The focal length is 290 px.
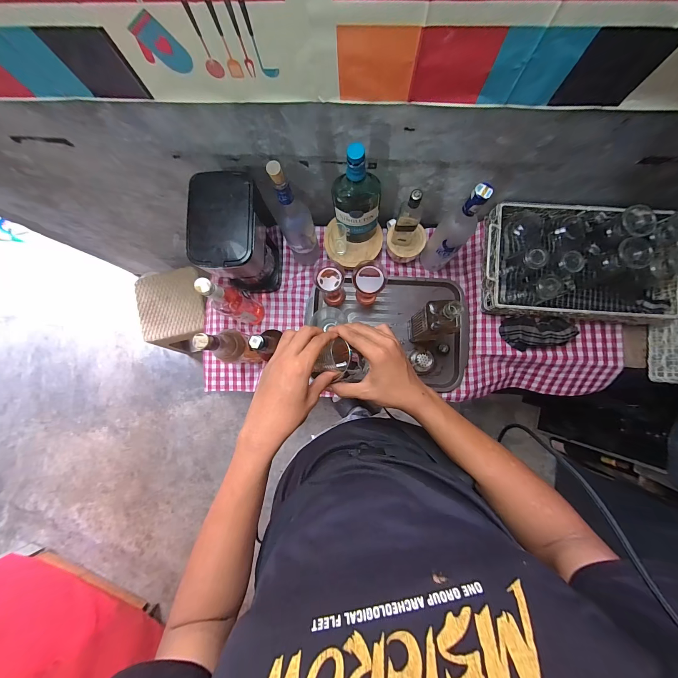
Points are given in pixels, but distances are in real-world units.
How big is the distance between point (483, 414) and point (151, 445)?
1745 mm

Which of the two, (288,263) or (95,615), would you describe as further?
(95,615)

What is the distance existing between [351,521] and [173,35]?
65.1 centimetres

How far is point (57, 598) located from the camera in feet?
4.012

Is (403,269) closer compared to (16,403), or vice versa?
(403,269)

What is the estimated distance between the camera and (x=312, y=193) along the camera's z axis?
749 mm

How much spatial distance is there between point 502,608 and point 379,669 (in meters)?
0.089

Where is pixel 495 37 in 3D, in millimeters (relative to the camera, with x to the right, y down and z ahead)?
(196, -379, 366)

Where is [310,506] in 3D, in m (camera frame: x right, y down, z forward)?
(-0.034, 0.197, 0.343)

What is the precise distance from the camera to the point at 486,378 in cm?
78.0

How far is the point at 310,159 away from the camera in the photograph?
63.1 centimetres

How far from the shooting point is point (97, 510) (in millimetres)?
1519

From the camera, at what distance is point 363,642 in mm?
189

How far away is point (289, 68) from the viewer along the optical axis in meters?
0.427

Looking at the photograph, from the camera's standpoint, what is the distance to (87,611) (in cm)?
125.3

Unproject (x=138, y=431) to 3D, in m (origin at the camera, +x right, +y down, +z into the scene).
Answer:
(-1.069, 0.492, 1.551)

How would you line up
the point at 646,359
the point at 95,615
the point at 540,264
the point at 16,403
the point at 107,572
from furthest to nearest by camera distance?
the point at 16,403, the point at 107,572, the point at 95,615, the point at 646,359, the point at 540,264

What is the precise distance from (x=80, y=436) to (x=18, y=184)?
1303 mm

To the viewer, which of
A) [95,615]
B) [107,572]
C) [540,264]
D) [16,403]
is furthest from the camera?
[16,403]

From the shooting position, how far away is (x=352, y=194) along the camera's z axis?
601mm

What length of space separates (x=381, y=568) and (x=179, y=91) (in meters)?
0.707

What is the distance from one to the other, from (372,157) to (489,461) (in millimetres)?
590

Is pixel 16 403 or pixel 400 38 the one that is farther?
pixel 16 403
